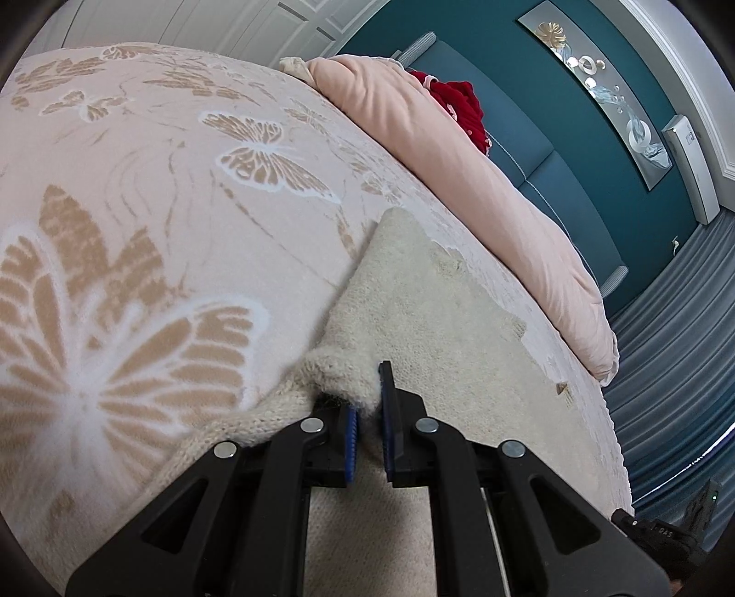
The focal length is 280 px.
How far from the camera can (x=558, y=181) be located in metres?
1.250

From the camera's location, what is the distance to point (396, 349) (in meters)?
0.149

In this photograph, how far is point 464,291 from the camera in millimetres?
283

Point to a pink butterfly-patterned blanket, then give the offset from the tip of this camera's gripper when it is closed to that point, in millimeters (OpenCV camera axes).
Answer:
[161, 207], offset (-89, -74, -36)

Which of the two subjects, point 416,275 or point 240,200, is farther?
point 416,275

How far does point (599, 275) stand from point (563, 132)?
941 millimetres

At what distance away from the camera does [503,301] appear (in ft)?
1.340

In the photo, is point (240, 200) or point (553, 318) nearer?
point (240, 200)

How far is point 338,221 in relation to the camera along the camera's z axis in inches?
7.67

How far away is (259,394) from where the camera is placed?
84 millimetres

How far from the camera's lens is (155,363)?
65mm

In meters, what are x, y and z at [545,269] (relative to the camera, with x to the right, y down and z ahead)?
(0.514, -0.083, 0.694)

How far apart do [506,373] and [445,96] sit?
101.0 cm

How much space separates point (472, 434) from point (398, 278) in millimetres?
117

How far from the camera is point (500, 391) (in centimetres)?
20.9

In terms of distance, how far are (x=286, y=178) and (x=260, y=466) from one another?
0.591ft

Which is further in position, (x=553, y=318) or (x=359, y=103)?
(x=553, y=318)

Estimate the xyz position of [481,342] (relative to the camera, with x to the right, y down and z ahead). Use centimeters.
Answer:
(10.3, 4.0, 23.7)
